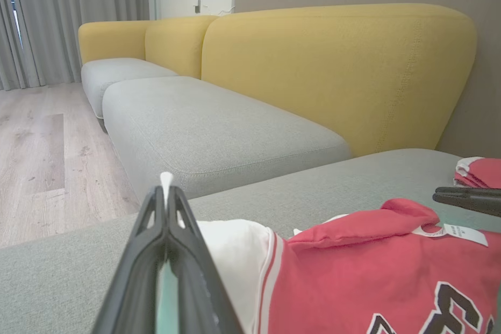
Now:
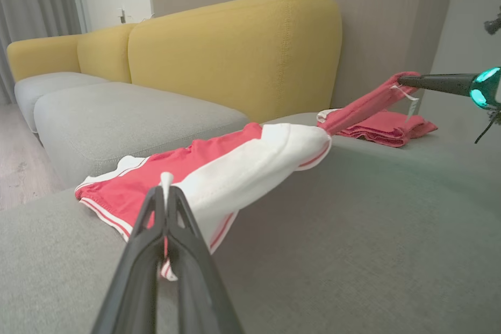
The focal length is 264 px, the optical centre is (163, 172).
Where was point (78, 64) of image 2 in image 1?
[144, 50]
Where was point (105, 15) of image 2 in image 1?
[178, 2]
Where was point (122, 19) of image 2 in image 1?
[196, 8]
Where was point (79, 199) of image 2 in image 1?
hidden
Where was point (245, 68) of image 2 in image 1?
[351, 86]
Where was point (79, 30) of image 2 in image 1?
[147, 15]
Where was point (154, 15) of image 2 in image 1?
[235, 9]
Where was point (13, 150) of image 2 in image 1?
[76, 132]
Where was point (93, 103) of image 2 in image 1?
[170, 101]
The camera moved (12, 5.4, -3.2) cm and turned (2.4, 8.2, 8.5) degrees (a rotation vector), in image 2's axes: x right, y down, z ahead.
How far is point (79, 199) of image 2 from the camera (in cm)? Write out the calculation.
Match in image 1: hidden, so can't triangulate
Depth: about 37.6 cm
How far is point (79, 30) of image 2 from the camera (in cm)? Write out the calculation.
Match in image 1: (147, 15)
Lens distortion: small
With the camera's turn undone = (147, 15) rotated by (-2.4, -8.2, -8.5) degrees = (87, 33)
Disparity in x = 87 - 79 = 8 px, too small to triangulate
Depth: about 325.7 cm
